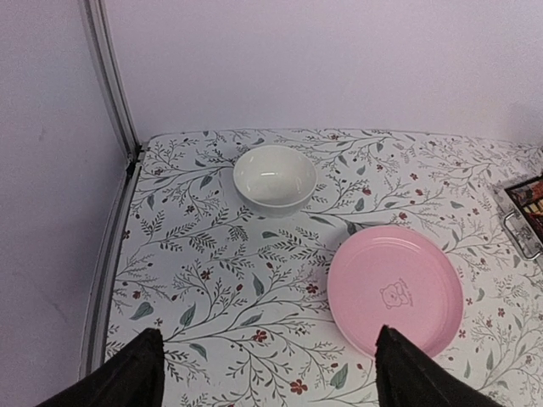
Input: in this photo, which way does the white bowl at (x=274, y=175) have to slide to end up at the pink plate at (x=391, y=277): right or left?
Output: Right
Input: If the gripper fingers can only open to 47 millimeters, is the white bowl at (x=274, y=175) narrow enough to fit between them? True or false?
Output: False
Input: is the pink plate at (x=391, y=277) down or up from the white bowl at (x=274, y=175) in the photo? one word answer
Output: Down
